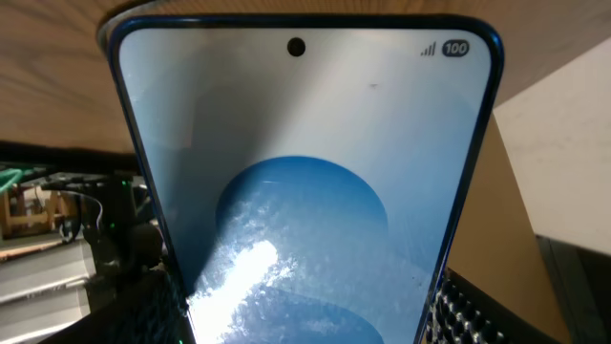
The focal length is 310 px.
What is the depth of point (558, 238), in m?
0.727
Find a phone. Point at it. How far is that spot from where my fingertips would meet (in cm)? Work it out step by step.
Where the fingertips would meet: at (305, 282), depth ≈ 9.5 cm
Phone: at (306, 118), depth ≈ 6.6 cm
Forward = object depth − fingertip depth = 6.6 − 9.5 = -2.9 cm
Right of the fingertips ≈ 0.1 cm
Down from the fingertips ≈ -4.5 cm
Distance = √(forward² + right² + down²) = √((-2.9)² + 0.1² + (-4.5)²) = 5.4 cm
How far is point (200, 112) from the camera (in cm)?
6.7
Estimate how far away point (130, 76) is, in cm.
6.5
